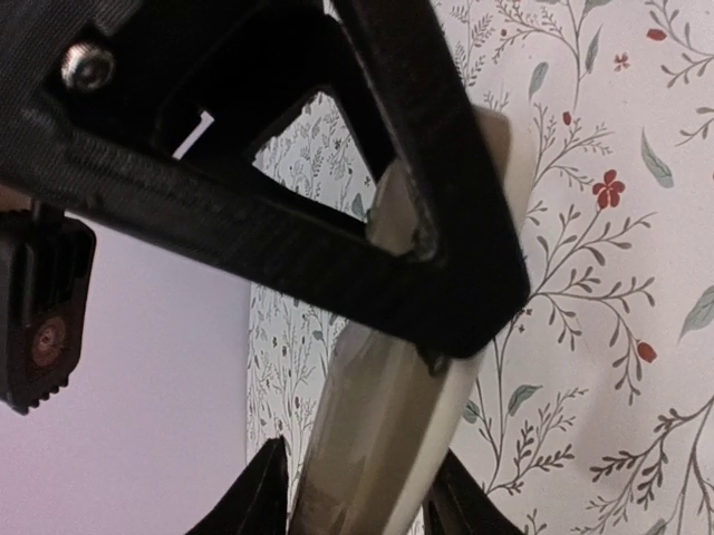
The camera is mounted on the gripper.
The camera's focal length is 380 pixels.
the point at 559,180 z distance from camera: 17.9 cm
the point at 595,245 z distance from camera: 15.9 cm
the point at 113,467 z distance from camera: 50.0 cm
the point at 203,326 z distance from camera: 61.3 cm
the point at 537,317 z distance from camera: 18.5 cm
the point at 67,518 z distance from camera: 43.4 cm
